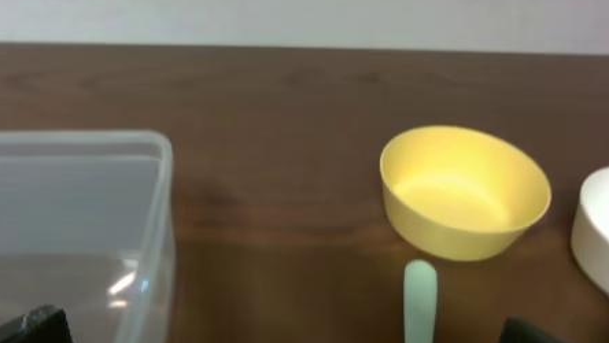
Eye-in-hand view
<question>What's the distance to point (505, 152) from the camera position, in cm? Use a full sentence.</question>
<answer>The estimated depth of point (505, 152) from the camera is 36.4 cm.</answer>
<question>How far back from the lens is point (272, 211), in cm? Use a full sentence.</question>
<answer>The distance from the camera to point (272, 211) is 35.8 cm.</answer>
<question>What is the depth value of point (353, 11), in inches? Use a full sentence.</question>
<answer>The camera sees point (353, 11) at a depth of 21.7 in.</answer>
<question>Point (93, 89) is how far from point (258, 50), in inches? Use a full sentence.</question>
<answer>Measured in 3D, the distance from point (258, 50) to point (93, 89) is 8.2 in.</answer>
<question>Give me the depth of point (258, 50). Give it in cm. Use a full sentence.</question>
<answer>Point (258, 50) sits 57.5 cm from the camera.</answer>
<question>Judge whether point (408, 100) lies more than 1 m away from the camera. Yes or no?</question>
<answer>no</answer>
